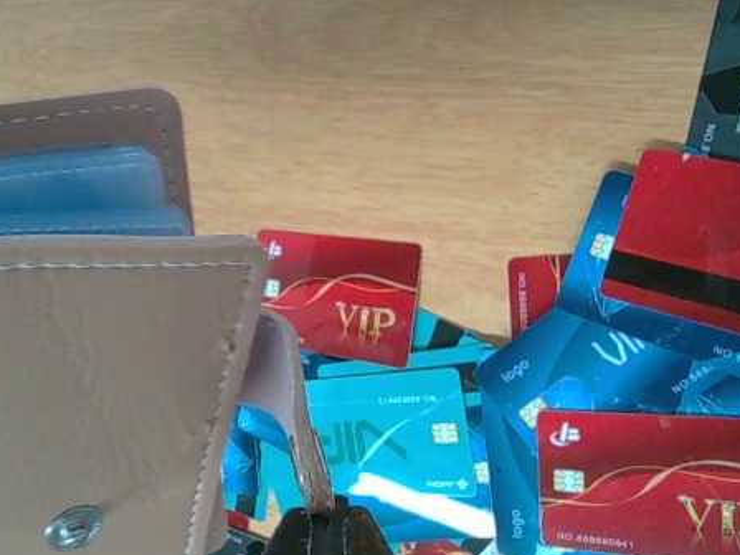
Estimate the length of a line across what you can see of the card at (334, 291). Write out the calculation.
Actual size ≈ 5.3 cm
Edge pixels: (329, 354), (340, 237)
Size in pixels = √((340 - 329)² + (354 - 237)²) = 118 px
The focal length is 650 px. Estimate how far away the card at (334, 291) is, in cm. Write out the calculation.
Distance = focal length · actual size / size in pixels = 650 · 5.3 / 118 = 29.2 cm
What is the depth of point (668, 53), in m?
0.223
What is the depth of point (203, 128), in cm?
32.7
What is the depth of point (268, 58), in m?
0.304
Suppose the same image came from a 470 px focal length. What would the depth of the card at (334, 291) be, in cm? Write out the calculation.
Distance = focal length · actual size / size in pixels = 470 · 5.3 / 118 = 21.1 cm
